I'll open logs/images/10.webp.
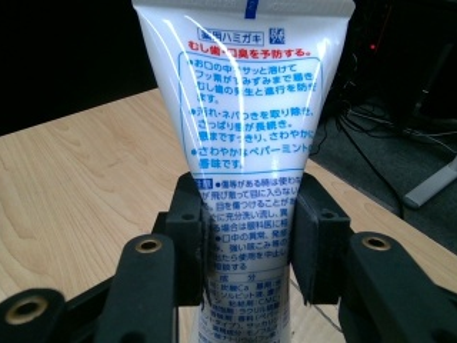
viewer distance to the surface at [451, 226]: 130.4 cm.
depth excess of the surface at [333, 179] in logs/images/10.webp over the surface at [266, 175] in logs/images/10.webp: 33.1 cm.
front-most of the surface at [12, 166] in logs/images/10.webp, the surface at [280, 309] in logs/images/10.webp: The surface at [280, 309] in logs/images/10.webp.
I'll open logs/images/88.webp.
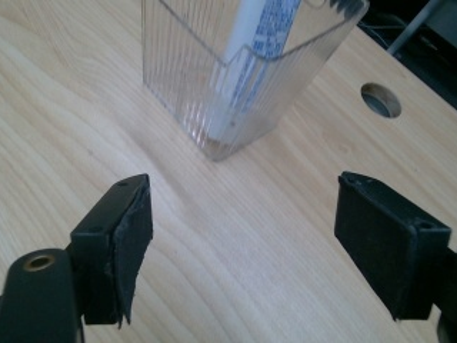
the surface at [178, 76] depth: 21.0 cm.
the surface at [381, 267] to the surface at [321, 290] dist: 15.1 cm.
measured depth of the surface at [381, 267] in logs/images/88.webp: 7.8 cm.
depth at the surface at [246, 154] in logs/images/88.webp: 25.3 cm.
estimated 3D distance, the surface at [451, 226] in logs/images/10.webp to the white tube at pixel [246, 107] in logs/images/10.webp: 155.2 cm.
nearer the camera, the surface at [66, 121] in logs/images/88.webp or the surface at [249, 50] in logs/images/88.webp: The surface at [249, 50] in logs/images/88.webp.
